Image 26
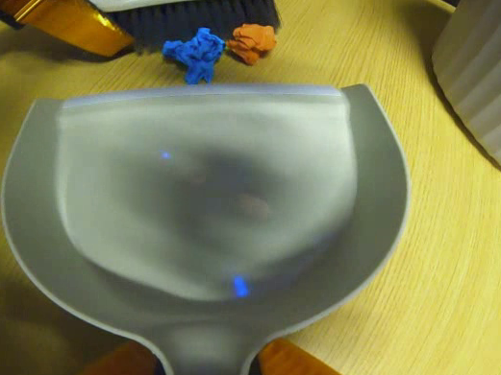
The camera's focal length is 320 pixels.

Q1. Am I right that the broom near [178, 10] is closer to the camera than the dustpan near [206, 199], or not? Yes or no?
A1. no

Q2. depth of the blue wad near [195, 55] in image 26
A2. I'd estimate 183 mm.

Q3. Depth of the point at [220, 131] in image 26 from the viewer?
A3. 166 mm from the camera.

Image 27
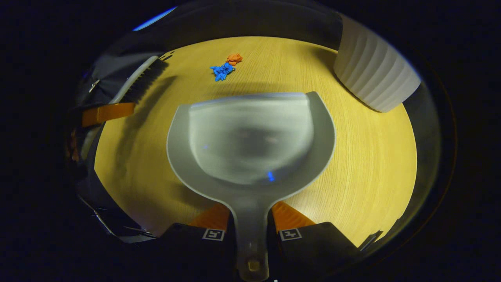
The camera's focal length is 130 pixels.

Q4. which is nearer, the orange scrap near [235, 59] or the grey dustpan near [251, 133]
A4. The closer one is the grey dustpan.

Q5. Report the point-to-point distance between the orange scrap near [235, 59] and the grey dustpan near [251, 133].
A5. Somewhere around 193 mm.

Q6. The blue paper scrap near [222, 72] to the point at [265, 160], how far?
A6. Close to 196 mm.

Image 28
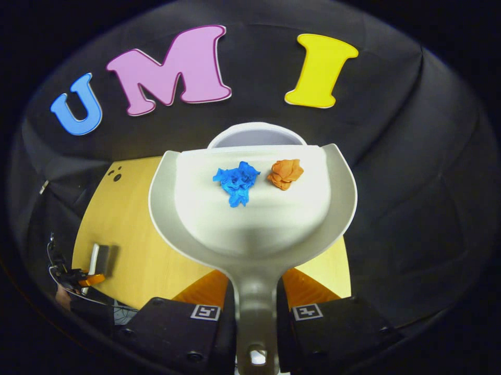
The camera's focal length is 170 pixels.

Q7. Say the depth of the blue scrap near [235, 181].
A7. I'd say 170 mm.

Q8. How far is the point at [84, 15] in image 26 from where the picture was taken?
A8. 146 mm, roughly.

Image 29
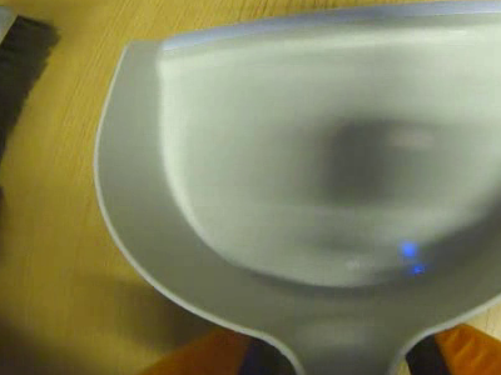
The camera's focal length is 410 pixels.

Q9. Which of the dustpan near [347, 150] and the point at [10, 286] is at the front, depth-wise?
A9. The dustpan near [347, 150] is nearer the lens.

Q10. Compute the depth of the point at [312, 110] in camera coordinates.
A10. Somewhere near 170 mm.

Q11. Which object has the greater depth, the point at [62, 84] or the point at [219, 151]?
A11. Probably the point at [62, 84].

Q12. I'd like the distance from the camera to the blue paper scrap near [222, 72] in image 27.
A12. 196 mm from the camera.

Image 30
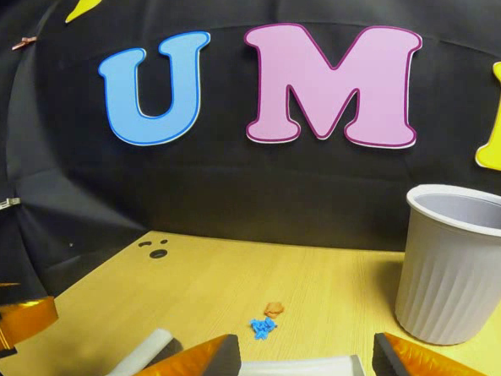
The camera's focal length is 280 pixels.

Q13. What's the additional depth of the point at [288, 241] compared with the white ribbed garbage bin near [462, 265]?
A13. 447 mm farther.

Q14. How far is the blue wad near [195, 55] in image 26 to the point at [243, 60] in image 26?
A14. They're about 37 mm apart.

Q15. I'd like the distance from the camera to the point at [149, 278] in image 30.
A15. Roughly 588 mm.

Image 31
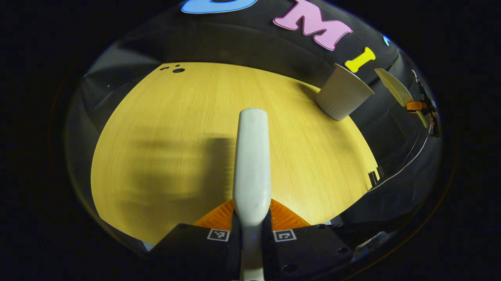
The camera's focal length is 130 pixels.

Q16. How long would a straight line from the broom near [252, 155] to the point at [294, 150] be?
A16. 198 mm

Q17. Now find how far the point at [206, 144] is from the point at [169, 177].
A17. About 100 mm, straight-line.

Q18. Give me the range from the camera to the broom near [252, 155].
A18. The broom near [252, 155] sits about 120 mm away.

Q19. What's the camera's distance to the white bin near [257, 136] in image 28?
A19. It's about 407 mm away.

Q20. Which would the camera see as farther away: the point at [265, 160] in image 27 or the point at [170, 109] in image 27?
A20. Farther: the point at [170, 109] in image 27

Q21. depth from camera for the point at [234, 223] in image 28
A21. The depth is 156 mm.

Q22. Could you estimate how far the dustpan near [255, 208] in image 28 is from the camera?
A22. Somewhere near 163 mm.

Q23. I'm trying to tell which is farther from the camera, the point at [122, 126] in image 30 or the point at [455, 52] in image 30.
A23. The point at [122, 126] in image 30 is further away.

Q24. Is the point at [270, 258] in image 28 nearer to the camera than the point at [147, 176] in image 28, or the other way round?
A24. Going with the point at [270, 258] in image 28.

